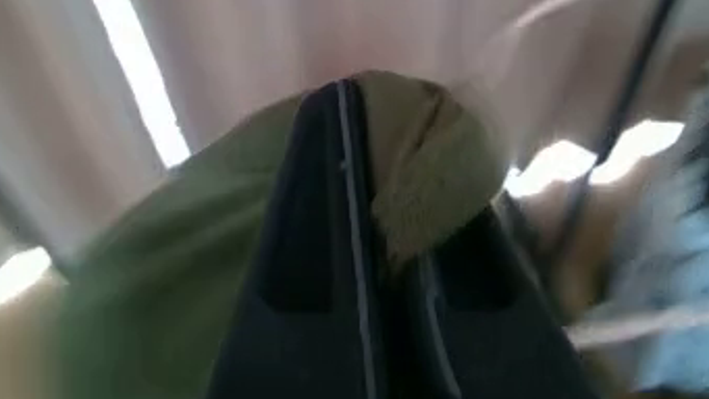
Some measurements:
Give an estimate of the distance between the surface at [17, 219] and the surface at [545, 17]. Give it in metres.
About 0.817 metres.
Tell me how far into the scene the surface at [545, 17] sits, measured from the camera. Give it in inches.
About 35.2 inches.
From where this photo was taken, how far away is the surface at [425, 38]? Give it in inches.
About 33.9 inches.
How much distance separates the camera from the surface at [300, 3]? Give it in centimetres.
About 77.1 centimetres.
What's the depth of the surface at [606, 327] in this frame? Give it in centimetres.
About 78.9 centimetres.
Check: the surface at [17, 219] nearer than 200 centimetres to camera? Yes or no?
Yes.
